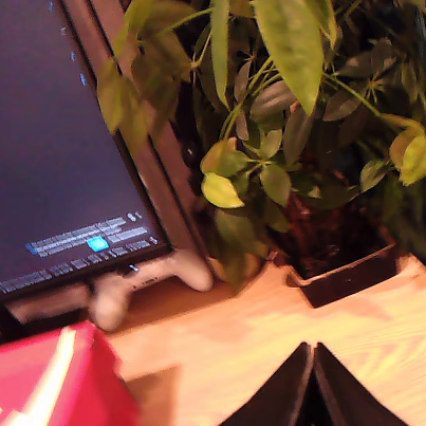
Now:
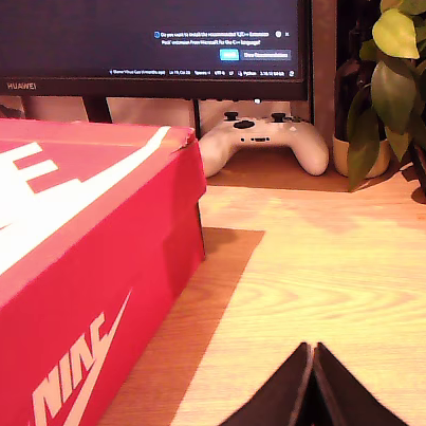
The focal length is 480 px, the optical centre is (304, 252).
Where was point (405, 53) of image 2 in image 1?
[232, 203]
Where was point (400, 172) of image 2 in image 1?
[272, 262]
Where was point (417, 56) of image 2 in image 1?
[241, 204]
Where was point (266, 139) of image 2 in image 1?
[154, 278]
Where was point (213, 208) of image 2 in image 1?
[129, 358]
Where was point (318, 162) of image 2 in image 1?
[203, 281]
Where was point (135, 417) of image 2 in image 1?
out of view
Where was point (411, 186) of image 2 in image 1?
[282, 273]
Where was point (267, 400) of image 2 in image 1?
on the gripper
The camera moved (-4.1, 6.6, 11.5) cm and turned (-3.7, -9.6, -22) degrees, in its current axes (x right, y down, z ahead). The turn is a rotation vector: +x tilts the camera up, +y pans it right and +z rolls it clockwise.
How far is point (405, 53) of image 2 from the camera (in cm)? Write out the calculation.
In image 1: (232, 203)
Lens distortion: small
Corrected for the turn = (232, 203) rotated by (3.7, 9.6, 22) degrees = (340, 164)
Shift in y = 164 - 53 = 111 px
Pixels from centre = 164 - 252 = -88 px
Depth = (focal length × move down - pixels from centre × move ahead) / shift = (480 × 6.6 - (-88) × 11.5) / 111 = (3168 - (-1012)) / 111 = 4180 / 111 = 37.7 cm
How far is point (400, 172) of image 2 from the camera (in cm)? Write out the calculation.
In image 1: (272, 262)
Lens distortion: small
Corrected for the turn = (272, 262) rotated by (3.7, 9.6, 22) degrees = (355, 234)
Shift in y = 234 - 172 = 62 px
Pixels from centre = 234 - 252 = -18 px
Depth = (focal length × move down - pixels from centre × move ahead) / shift = (480 × 6.6 - (-18) × 11.5) / 62 = (3168 - (-207)) / 62 = 3375 / 62 = 54.4 cm
